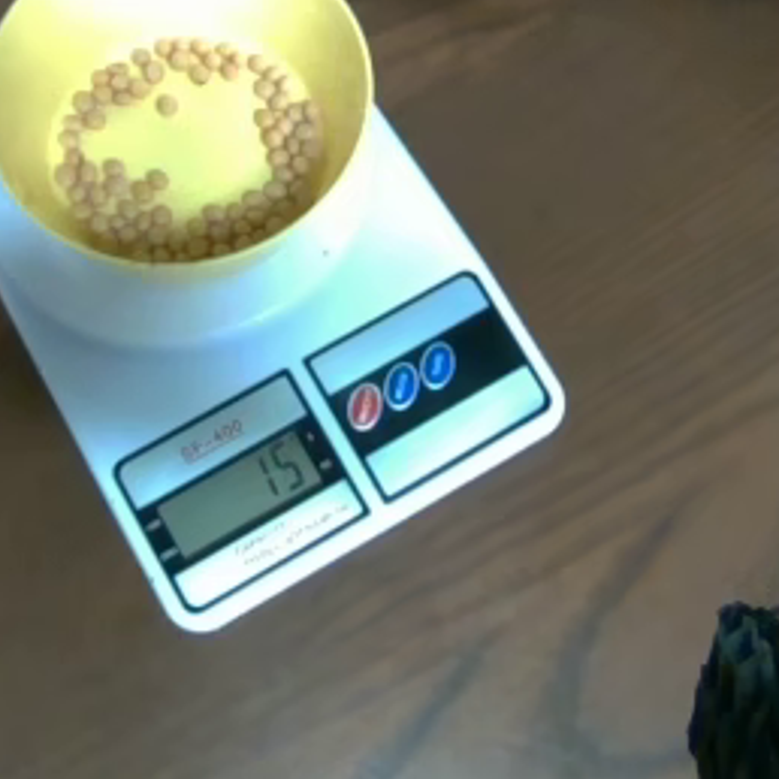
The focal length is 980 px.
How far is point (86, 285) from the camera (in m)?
0.299
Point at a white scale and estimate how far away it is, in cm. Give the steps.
Pixel: (276, 430)
Opposite edges: (58, 401), (432, 191)
Span in pixels = √((432 − 58)² + (401 − 191)²) = 429 px
Real span ≈ 15.0 cm
Distance = focal length × real span ÷ span in pixels = 980 × 15.0 ÷ 429 = 34.3 cm
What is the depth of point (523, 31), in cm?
39.5
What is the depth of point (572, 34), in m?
0.394
